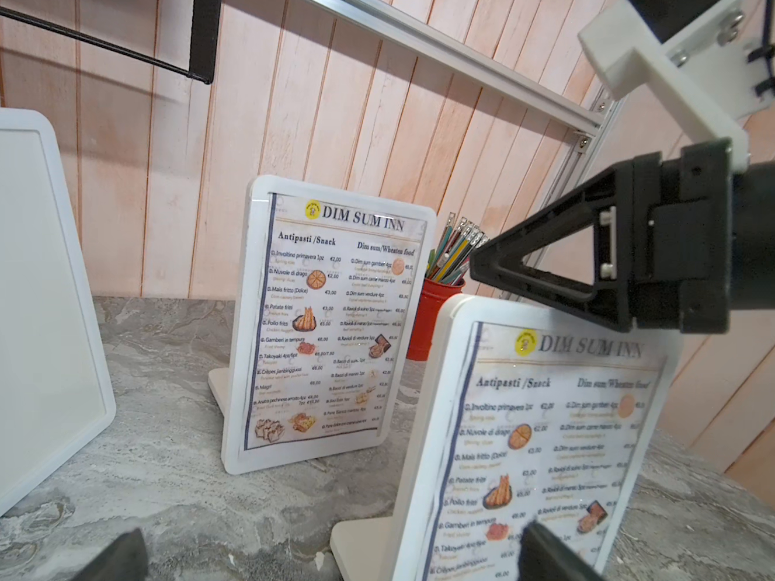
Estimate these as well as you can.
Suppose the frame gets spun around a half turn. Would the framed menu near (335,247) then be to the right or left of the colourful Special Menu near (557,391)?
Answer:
right
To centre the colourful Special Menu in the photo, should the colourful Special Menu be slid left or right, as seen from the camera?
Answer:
left
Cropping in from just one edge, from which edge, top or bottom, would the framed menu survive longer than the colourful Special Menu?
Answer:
bottom
